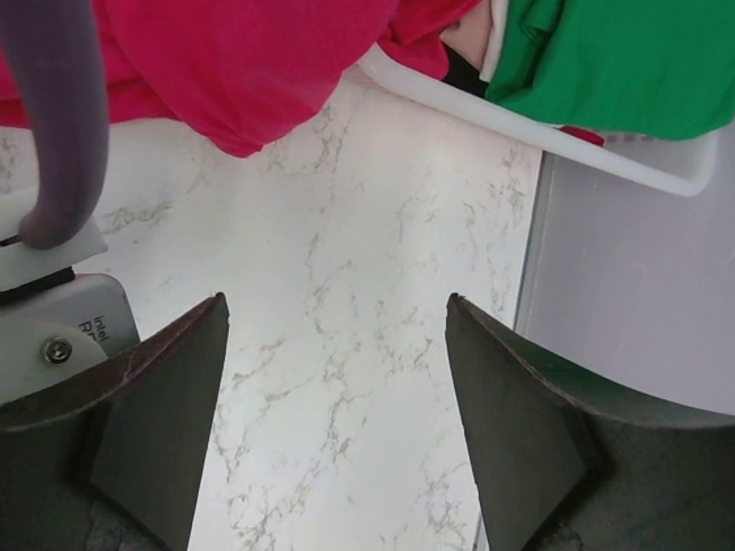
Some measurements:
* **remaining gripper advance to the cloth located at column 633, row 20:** 8.0 inches
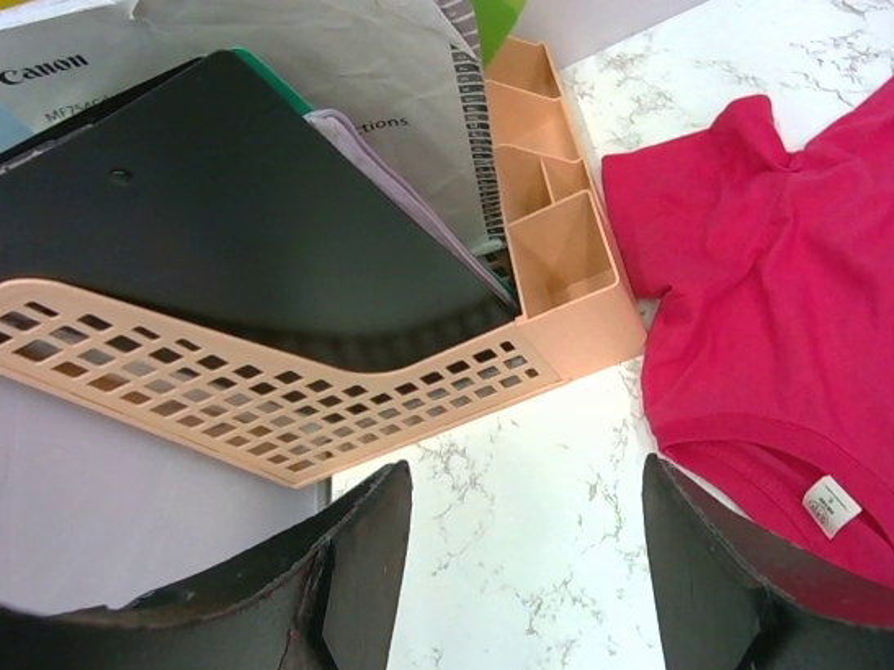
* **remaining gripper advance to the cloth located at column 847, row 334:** 8.1 inches
